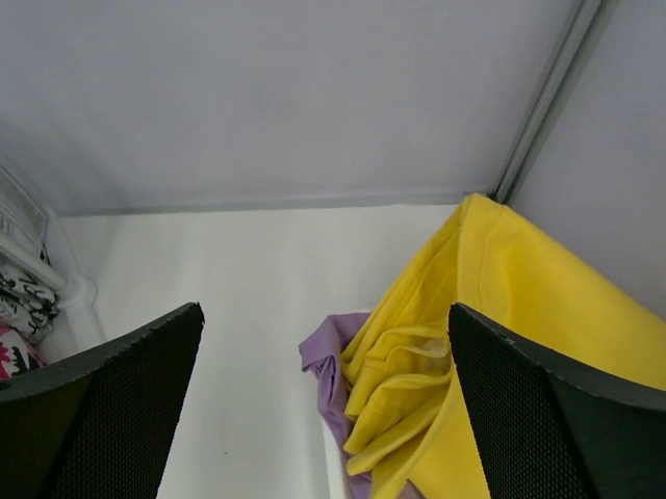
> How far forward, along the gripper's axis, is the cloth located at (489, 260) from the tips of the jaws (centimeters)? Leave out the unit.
12.3
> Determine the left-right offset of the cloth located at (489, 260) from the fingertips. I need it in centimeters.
right: 12.9
